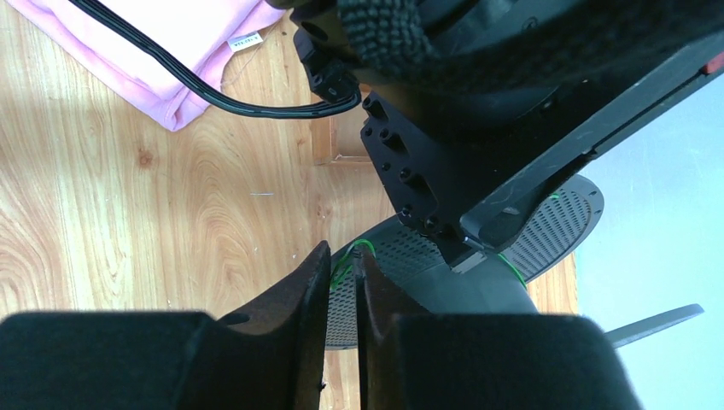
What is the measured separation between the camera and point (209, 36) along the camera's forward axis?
310mm

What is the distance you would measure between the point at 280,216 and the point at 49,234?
7.26 inches

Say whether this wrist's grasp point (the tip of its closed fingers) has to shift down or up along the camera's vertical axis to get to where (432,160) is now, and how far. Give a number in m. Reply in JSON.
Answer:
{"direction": "up", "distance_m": 0.032}

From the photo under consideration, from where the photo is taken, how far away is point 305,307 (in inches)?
3.27

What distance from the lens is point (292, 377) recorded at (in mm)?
64

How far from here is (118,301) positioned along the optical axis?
306mm

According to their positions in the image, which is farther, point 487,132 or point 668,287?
point 668,287

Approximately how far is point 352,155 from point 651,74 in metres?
0.330

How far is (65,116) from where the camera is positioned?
0.944 feet

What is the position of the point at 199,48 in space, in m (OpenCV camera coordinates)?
(-0.134, -0.130, 0.307)

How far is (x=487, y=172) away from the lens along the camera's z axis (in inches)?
3.73

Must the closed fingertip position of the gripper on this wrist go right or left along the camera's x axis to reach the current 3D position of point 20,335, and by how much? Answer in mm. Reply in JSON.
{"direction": "left", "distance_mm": 24}

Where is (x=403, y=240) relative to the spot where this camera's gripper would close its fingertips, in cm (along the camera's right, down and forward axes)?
(2.6, -0.3, 1.2)

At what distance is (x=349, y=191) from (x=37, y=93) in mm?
277

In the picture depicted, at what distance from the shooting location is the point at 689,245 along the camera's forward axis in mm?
469

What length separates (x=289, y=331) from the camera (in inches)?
2.54

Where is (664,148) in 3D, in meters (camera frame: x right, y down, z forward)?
(0.404, -0.072, 0.479)

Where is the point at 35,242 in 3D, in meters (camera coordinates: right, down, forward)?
(-0.249, 0.030, 0.281)

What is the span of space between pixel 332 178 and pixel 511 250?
0.230m

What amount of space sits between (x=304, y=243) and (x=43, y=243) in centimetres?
21.3

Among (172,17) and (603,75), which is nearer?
(603,75)

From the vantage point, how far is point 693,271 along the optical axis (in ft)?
1.537

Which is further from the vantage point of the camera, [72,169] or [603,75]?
[72,169]

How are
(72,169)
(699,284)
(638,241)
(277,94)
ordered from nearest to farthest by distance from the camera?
(72,169) → (277,94) → (699,284) → (638,241)

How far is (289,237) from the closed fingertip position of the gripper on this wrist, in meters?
0.235

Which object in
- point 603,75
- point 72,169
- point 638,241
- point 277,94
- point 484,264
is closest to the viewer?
point 603,75

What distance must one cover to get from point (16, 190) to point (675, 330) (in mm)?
745
